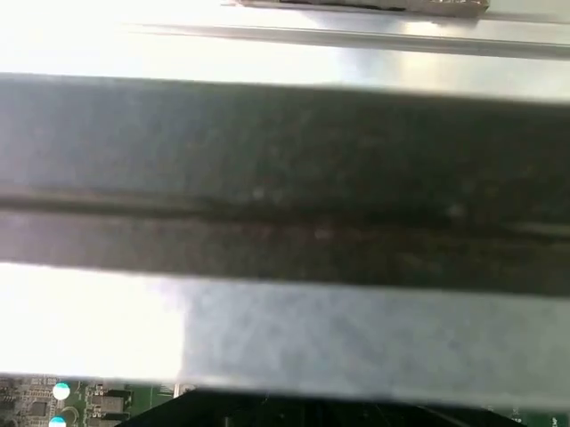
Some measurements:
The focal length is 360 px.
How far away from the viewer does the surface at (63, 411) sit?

16.0 cm, roughly.

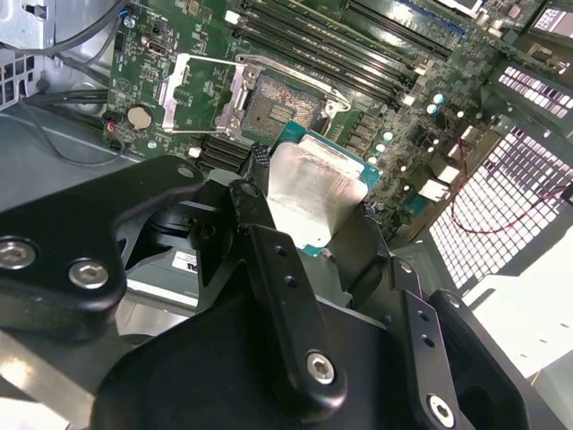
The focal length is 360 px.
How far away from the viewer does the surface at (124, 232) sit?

7.9 cm, roughly.

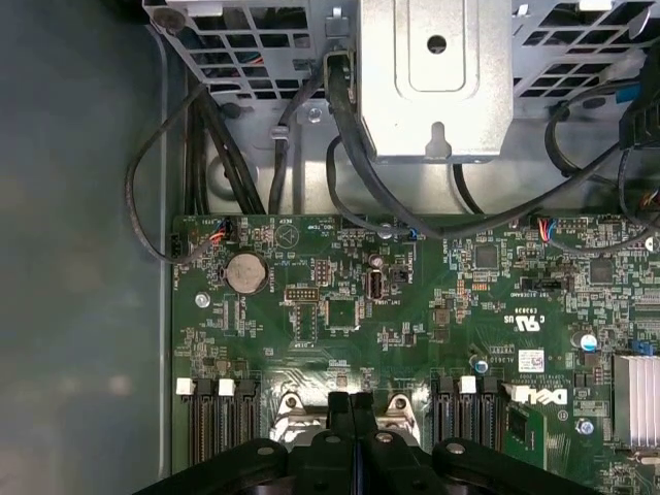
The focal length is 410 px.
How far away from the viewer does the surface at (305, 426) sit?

20.1 cm, roughly.

